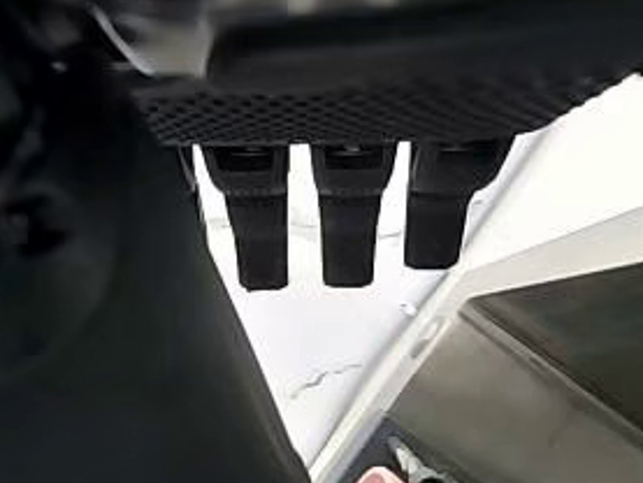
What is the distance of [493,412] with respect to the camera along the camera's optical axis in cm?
35.3

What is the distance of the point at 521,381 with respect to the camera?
1.161 feet

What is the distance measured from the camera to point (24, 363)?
0.052 metres

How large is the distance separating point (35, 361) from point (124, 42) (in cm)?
2.6

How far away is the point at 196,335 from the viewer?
6.0 cm

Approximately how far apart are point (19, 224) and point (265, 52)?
0.023m

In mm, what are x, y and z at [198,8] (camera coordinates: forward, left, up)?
(53, 9, 17)

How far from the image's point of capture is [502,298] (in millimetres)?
330

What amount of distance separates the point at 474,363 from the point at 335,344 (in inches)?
7.09

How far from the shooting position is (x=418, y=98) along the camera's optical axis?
6.7 centimetres

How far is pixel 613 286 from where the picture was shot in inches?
8.27

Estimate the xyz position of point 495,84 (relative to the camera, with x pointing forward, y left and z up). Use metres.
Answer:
(0.064, -0.015, 0.013)

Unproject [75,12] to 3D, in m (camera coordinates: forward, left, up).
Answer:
(0.053, 0.018, 0.016)

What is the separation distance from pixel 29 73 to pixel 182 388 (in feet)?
0.090

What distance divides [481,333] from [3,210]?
12.99 inches

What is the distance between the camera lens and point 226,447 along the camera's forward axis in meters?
0.063

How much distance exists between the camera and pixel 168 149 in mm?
62
